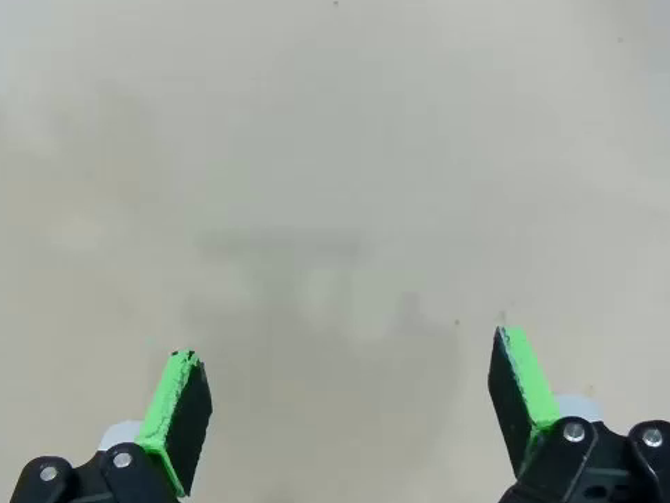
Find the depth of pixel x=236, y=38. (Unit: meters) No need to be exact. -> It's roughly 0.25 meters from the lens.
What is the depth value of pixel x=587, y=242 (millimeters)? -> Its depth is about 276 millimeters.
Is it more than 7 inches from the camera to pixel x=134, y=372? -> Yes.
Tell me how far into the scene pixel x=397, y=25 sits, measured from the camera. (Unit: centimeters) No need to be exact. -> About 27 centimeters from the camera.
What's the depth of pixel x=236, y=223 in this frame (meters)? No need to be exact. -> I'd estimate 0.25 meters.
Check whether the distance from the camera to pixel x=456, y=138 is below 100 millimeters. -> No.
